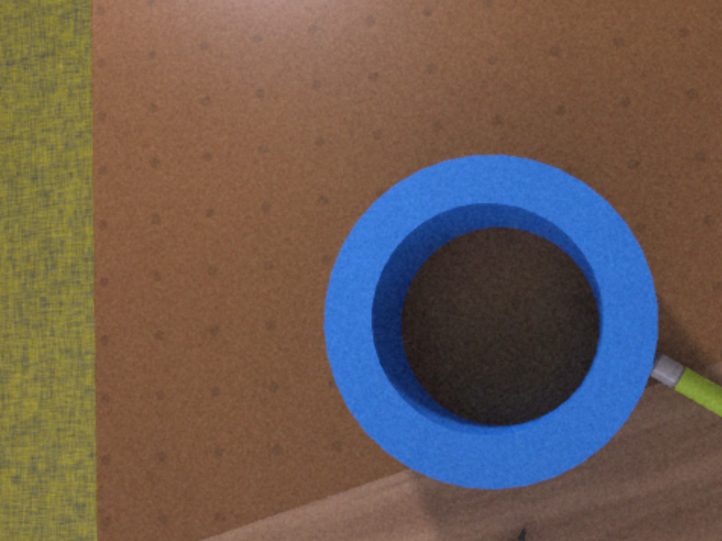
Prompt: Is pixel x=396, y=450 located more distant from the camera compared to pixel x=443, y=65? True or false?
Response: False

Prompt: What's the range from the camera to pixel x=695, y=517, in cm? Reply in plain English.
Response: Close to 28.5cm.

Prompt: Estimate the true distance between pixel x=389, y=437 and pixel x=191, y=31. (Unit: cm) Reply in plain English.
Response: ~20.2cm

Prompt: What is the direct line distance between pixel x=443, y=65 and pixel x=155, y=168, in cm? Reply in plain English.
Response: Just about 13.1cm.

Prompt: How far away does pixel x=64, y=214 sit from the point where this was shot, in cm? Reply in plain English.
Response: Close to 136.0cm.

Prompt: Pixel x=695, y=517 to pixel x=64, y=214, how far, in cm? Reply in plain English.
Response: ~124.5cm

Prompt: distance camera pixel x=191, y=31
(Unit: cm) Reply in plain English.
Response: Estimated at 36.0cm.

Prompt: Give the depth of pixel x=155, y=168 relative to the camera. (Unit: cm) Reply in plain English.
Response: I'd estimate 35.6cm.

